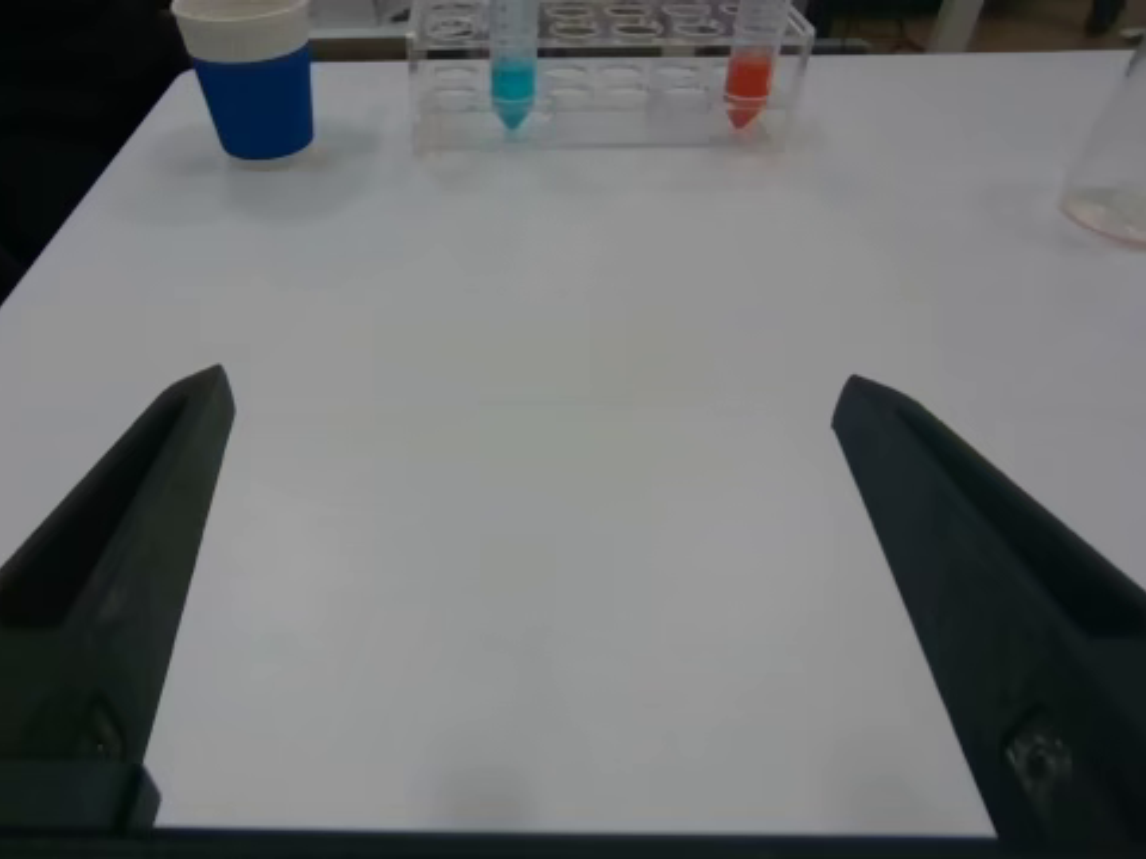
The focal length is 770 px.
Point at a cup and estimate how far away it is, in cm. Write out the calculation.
Position in the image: (232, 63)
Edges: (201, 81), (308, 78)
Span in the image = √((308 - 201)² + (81 - 78)²) = 107 px
Actual span ≈ 6.1 cm
Distance from the camera = focal length · actual span / span in the image = 770 · 6.1 / 107 = 43.9 cm
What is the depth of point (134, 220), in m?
0.439
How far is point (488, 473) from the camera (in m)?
0.299
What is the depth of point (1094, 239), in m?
0.411
